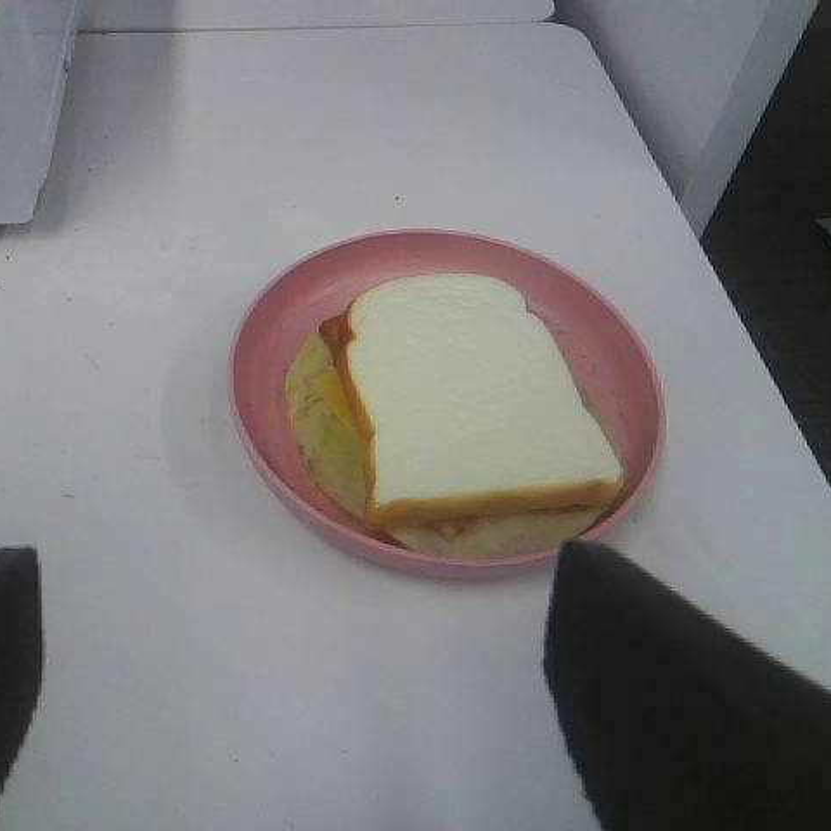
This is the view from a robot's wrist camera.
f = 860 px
I need to move sideways to line up with the pink plate at (274, 331), and the move is 0.2 inches to the left.
The pink plate at (274, 331) lies ahead of the gripper tips, along the gripper axis, by 13.1 inches.
